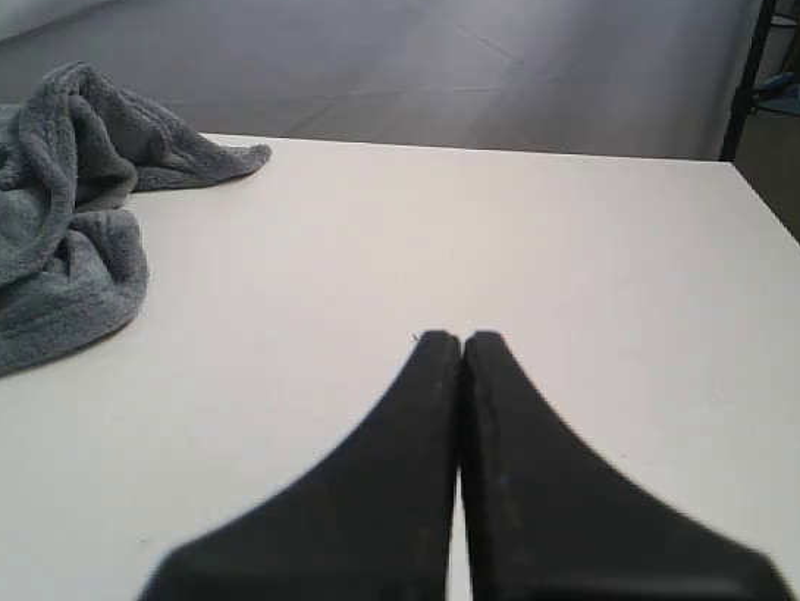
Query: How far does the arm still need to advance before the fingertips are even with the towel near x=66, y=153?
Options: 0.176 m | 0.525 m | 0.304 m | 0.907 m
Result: 0.304 m
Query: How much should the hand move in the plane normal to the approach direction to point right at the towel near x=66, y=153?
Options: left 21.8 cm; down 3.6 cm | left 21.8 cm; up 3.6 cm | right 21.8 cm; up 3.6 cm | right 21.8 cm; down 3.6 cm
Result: left 21.8 cm; down 3.6 cm
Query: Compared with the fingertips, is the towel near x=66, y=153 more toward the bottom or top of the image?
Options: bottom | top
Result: top
